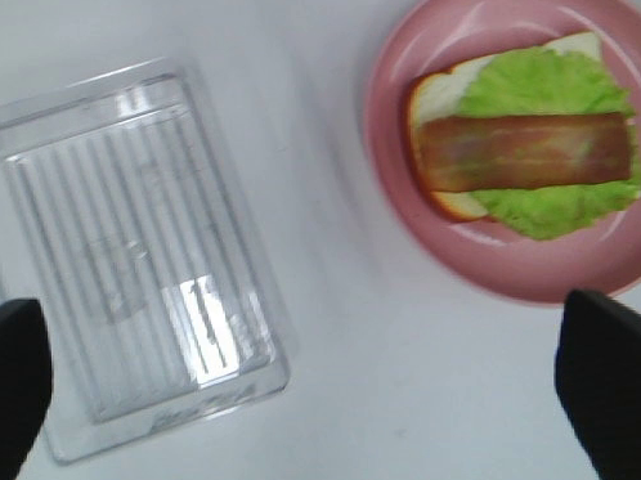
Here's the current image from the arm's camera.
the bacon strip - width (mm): 43
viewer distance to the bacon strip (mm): 381
